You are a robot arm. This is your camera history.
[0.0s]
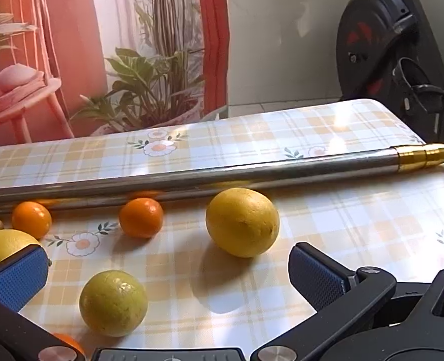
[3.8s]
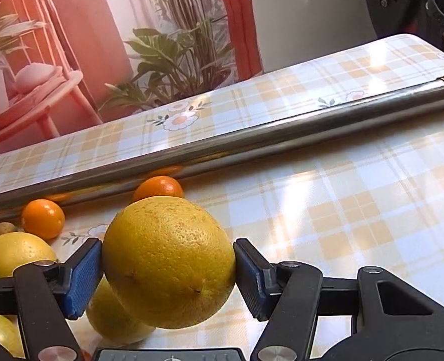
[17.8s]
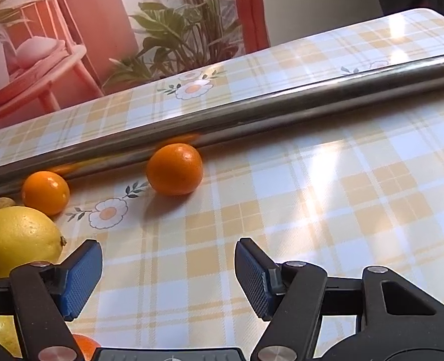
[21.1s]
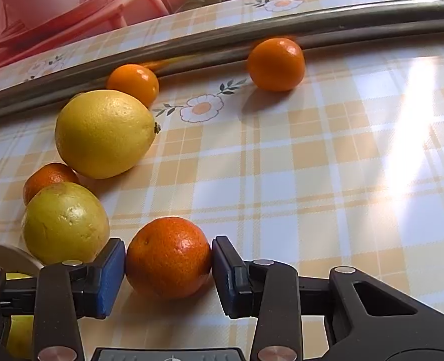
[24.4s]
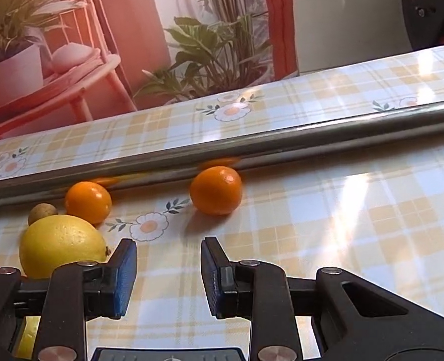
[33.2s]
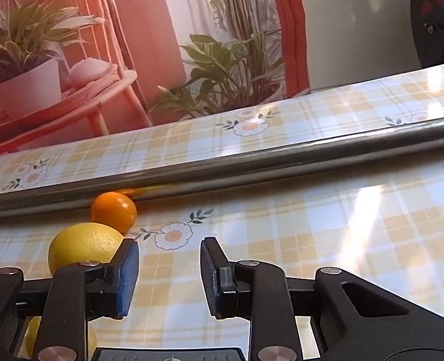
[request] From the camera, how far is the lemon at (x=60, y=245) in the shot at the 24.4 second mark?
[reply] 22.4 cm, roughly.
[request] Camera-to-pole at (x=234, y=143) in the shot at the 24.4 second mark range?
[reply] It's 30.0 cm away.
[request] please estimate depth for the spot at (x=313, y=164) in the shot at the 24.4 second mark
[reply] Looks like 30.3 cm.
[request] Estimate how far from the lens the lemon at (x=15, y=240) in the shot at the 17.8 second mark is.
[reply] The camera is 20.2 cm from the lemon at (x=15, y=240) in the shot at the 17.8 second mark.
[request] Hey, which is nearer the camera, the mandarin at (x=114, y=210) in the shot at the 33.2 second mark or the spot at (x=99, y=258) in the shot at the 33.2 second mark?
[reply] The spot at (x=99, y=258) in the shot at the 33.2 second mark is closer to the camera.
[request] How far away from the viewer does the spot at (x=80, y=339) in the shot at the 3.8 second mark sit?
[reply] It's roughly 22.3 cm from the lens.
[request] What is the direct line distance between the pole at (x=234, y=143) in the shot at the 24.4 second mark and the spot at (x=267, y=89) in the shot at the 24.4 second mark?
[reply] Close to 14.9 cm.
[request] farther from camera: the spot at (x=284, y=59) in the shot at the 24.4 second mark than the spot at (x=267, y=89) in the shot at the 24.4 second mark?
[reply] yep
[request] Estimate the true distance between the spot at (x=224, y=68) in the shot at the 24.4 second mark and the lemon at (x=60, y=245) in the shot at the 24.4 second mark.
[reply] Around 73.2 cm.
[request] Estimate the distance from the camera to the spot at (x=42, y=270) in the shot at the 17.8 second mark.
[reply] Close to 8.9 cm.
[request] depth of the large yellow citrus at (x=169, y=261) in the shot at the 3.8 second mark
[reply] About 11.5 cm.
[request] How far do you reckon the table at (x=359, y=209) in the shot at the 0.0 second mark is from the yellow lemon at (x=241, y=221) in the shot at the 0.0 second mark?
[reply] They're about 14.0 cm apart.
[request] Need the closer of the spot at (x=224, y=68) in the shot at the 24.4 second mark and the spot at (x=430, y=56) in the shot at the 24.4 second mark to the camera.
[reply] The spot at (x=430, y=56) in the shot at the 24.4 second mark.
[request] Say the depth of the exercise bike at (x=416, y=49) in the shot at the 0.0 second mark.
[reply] 90.4 cm from the camera.
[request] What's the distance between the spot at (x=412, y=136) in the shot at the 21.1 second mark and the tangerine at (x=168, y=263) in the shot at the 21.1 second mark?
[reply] 15.3 cm
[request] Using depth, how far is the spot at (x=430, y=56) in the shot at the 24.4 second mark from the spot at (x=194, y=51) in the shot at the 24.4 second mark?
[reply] That's roughly 54.3 cm.
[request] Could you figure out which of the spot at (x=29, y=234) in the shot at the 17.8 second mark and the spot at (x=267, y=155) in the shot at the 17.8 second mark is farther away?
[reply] The spot at (x=267, y=155) in the shot at the 17.8 second mark is more distant.
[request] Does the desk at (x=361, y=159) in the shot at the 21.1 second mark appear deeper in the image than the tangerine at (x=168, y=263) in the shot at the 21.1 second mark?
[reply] yep
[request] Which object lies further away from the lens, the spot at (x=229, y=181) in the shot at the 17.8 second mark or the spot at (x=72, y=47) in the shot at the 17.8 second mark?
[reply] The spot at (x=72, y=47) in the shot at the 17.8 second mark is further away.
